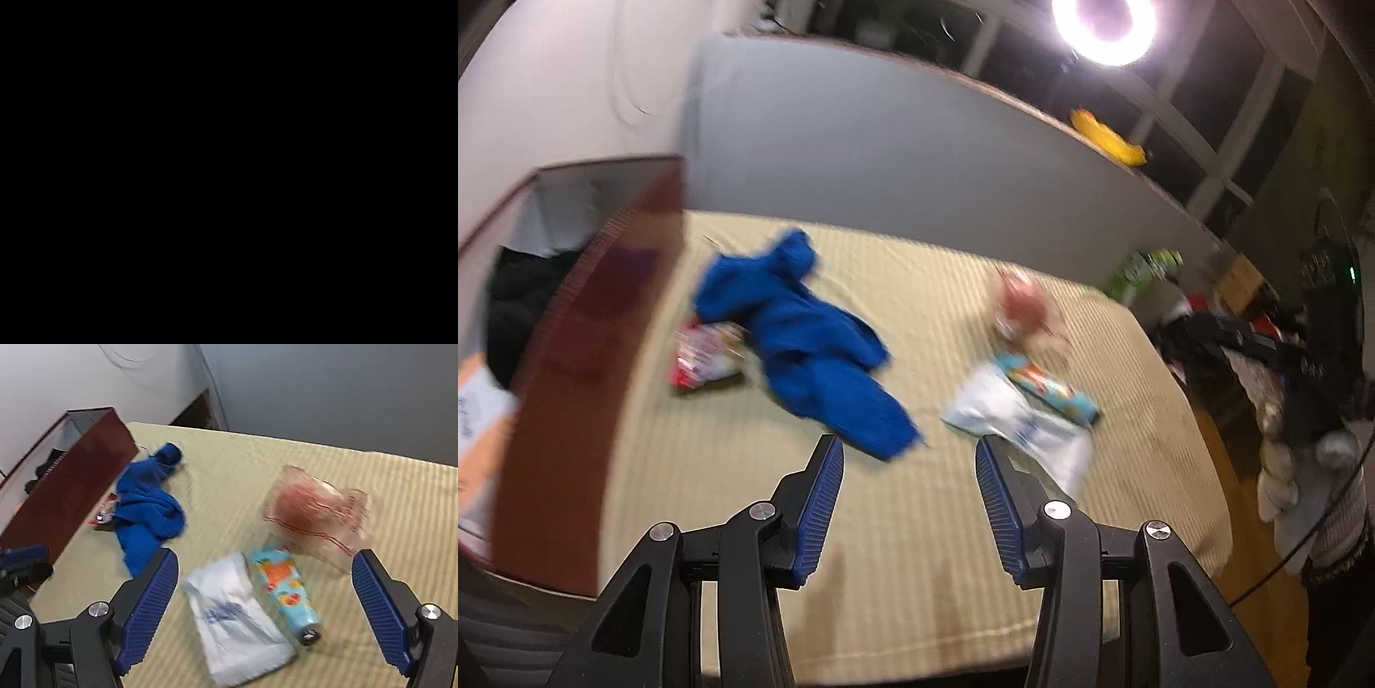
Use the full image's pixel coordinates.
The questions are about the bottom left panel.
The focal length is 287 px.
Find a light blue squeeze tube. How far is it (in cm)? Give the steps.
Pixel: (285, 593)
Opposite edges: (272, 602), (304, 586)
Apparent size = sqrt((304 - 272)^2 + (602 - 586)^2) = 36 px
True size: about 3.1 cm
Depth = focal length * true size / apparent size = 287 * 3.1 / 36 = 24.7 cm
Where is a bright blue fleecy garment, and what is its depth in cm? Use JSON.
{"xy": [149, 507], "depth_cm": 33.1}
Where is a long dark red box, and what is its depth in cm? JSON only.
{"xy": [68, 486], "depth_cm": 35.4}
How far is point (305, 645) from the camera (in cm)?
20.0
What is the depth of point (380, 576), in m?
0.09
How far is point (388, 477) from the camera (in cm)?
31.4
